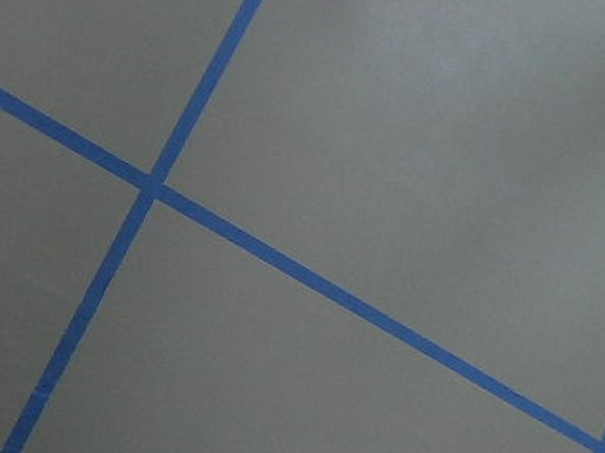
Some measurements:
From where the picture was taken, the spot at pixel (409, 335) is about 0.508 m away.
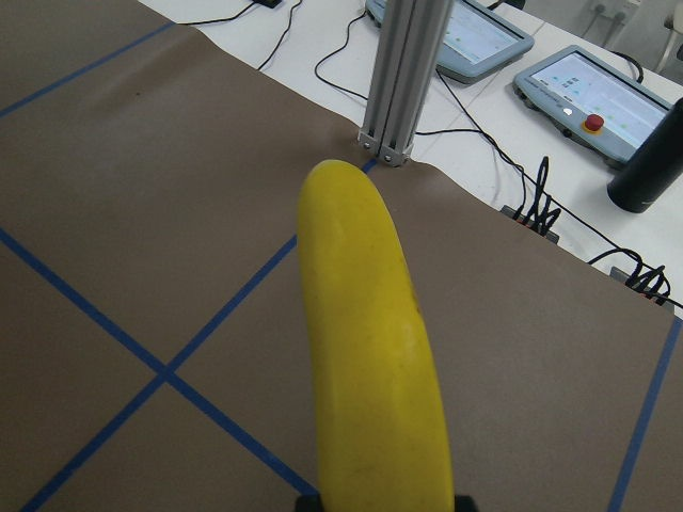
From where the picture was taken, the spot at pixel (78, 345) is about 0.448 m away.
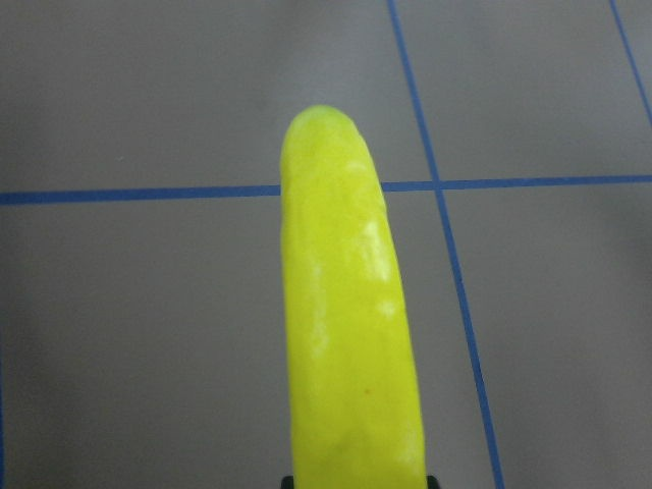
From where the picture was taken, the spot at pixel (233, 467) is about 0.366 m away.
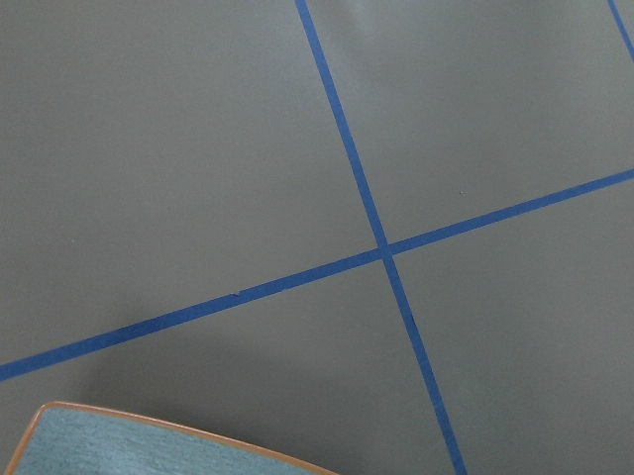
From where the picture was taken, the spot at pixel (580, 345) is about 0.447 m away.
